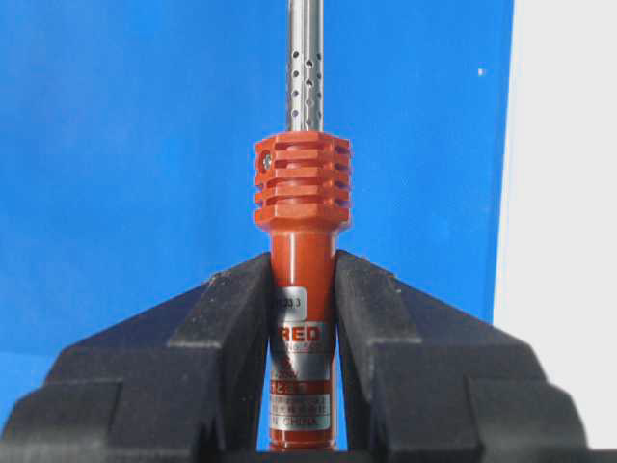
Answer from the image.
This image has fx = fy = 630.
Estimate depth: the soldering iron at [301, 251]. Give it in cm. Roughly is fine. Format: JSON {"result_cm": 14}
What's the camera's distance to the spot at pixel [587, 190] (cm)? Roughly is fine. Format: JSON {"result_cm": 29}
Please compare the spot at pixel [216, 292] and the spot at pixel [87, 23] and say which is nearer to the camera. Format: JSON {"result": "spot at pixel [216, 292]"}
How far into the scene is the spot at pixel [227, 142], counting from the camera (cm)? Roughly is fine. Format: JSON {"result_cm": 31}
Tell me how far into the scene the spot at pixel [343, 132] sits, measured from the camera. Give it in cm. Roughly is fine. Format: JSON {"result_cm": 30}
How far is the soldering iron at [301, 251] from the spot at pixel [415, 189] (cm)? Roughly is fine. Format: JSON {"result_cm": 16}
